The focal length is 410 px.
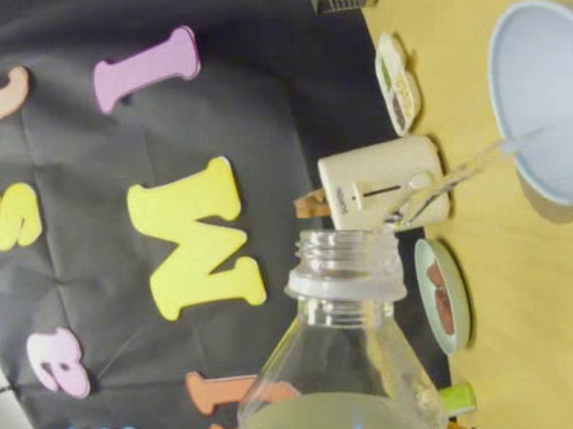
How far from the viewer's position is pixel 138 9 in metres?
0.883

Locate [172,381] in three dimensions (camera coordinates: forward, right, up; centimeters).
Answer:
(94.8, -30.8, -47.7)

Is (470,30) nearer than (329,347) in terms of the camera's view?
No

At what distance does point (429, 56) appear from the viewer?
20.47 inches

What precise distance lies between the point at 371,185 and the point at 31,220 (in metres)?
0.956

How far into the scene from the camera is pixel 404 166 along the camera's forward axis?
1.660 ft

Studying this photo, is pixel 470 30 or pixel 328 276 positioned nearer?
pixel 328 276

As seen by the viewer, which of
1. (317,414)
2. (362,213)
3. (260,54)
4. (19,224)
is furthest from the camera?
(19,224)

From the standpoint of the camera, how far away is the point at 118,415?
0.994 meters

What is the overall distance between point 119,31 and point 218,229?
0.655 metres

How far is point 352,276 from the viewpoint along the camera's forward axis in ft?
0.353

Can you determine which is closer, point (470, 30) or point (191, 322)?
point (470, 30)

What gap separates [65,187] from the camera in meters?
0.967

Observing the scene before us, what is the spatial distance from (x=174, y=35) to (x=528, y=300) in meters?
0.942

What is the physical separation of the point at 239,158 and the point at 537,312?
2.175 feet

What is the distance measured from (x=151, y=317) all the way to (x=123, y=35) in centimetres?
81.8

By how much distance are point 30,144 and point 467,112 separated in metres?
1.080

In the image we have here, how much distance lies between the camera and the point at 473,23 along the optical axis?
0.352 metres

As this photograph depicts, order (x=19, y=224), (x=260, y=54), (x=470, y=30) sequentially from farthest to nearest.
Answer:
(x=19, y=224), (x=260, y=54), (x=470, y=30)

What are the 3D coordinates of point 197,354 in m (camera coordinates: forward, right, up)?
(0.926, -0.223, -0.378)

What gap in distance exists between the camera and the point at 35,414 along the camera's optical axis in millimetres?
1057

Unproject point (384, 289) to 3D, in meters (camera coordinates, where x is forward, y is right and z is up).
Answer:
(0.107, 0.026, -0.023)

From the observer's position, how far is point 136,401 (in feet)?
3.206
